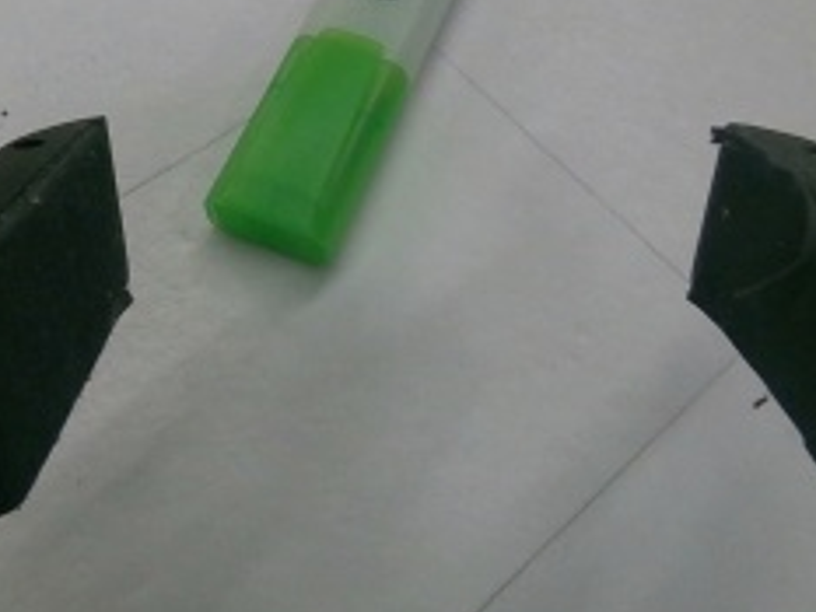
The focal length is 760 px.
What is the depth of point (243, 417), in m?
0.123
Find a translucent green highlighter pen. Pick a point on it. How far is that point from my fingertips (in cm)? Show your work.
Where the fingertips would meet: at (394, 205), depth ≈ 10.8 cm
Translucent green highlighter pen: at (302, 162), depth ≈ 13.2 cm
Forward = object depth - fingertip depth = 13.2 - 10.8 = 2.4 cm
Right of the fingertips ≈ -1.5 cm
Down from the fingertips ≈ -0.8 cm
Total distance = sqrt(forward^2 + right^2 + down^2) = sqrt(2.4^2 + (-1.5)^2 + (-0.8)^2) = 2.9 cm
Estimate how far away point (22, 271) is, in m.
0.078
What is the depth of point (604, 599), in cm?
11.2
